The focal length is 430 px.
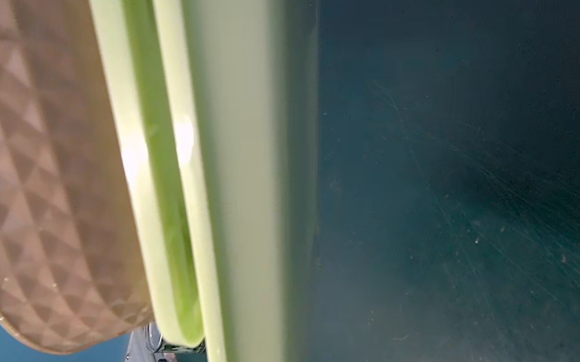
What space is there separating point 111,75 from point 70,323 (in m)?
0.062

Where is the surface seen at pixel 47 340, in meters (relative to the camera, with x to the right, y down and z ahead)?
(-0.063, 0.039, 0.103)

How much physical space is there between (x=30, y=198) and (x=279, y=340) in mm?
58

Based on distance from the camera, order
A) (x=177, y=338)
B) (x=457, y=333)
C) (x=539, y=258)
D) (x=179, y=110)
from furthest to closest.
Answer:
(x=457, y=333), (x=539, y=258), (x=177, y=338), (x=179, y=110)

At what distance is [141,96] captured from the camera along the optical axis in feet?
0.251

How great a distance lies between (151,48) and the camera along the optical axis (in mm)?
75

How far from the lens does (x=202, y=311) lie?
86 millimetres

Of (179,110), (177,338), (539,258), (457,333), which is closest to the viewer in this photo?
(179,110)

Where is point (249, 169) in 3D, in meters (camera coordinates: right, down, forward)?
(-0.008, -0.002, 0.078)

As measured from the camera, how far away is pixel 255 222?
81 mm

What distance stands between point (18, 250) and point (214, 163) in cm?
4.9

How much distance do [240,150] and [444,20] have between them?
264 mm

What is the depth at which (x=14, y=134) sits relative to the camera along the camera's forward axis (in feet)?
0.255

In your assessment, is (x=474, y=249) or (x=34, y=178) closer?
(x=34, y=178)

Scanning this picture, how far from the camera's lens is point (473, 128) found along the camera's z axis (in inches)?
10.45

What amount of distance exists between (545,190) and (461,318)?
77 millimetres

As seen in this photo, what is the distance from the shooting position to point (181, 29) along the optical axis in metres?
0.069

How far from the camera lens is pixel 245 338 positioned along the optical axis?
88 millimetres

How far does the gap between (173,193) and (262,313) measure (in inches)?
1.16

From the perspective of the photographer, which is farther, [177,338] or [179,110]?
[177,338]

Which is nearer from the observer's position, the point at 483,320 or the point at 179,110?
the point at 179,110

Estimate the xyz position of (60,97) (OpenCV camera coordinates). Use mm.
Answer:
(-43, -14, 78)

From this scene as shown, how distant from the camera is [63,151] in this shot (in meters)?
0.081
